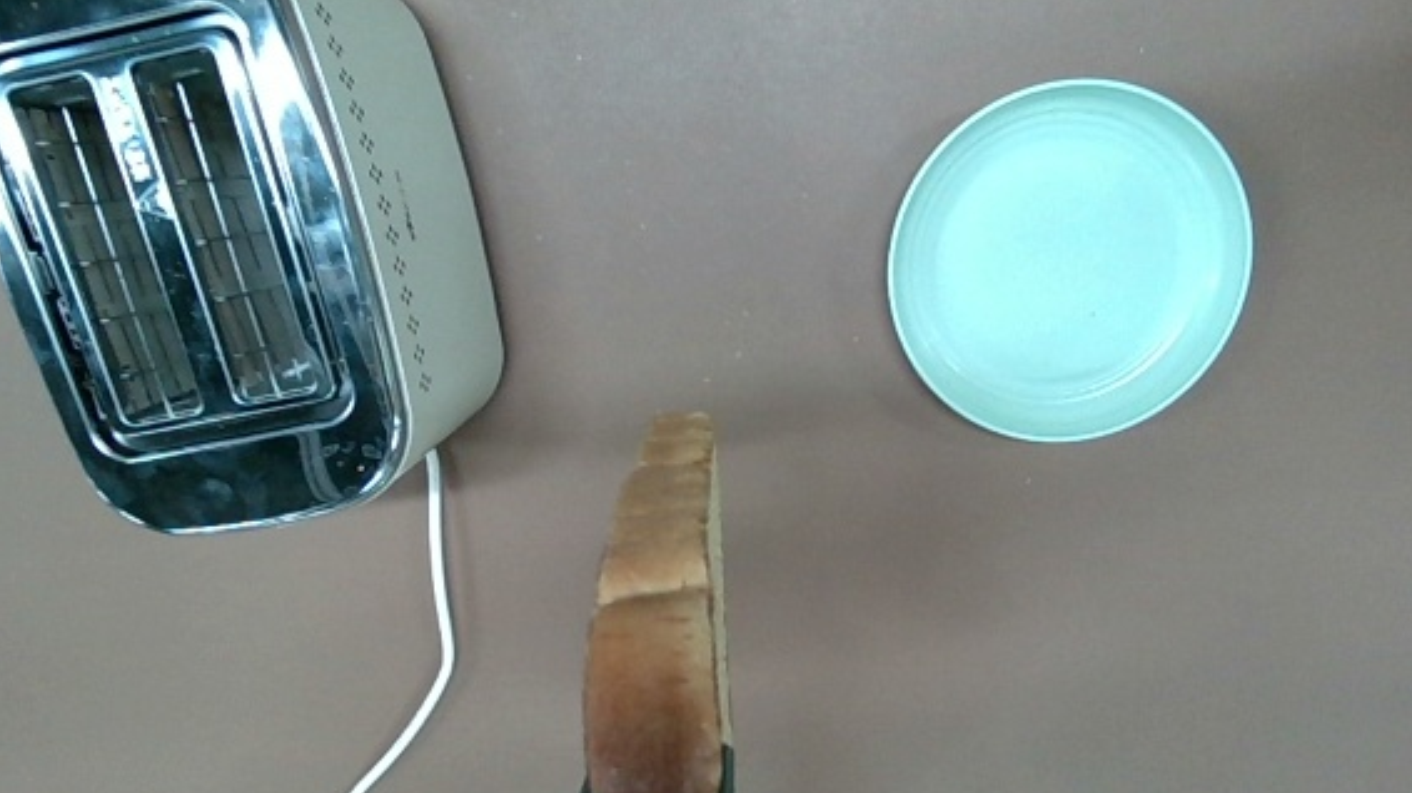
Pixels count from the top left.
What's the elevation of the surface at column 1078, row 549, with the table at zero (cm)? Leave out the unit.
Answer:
0.0
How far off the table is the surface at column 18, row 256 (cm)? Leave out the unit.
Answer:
18.4
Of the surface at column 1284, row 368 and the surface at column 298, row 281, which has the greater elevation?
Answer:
surface at column 298, row 281
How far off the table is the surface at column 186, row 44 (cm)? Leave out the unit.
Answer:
18.5
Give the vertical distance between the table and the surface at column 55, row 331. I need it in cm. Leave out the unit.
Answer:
18.4
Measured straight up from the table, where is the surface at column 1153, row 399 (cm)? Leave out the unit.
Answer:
1.6
